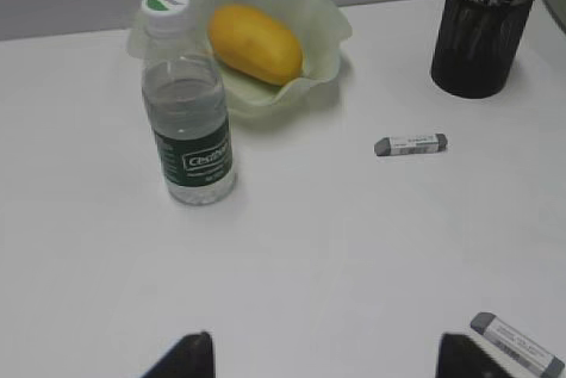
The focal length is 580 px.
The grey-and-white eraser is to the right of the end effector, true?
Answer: Yes
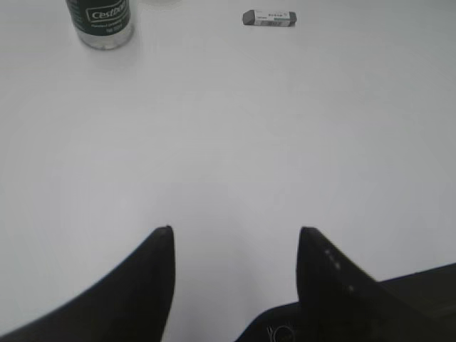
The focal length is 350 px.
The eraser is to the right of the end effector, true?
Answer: Yes
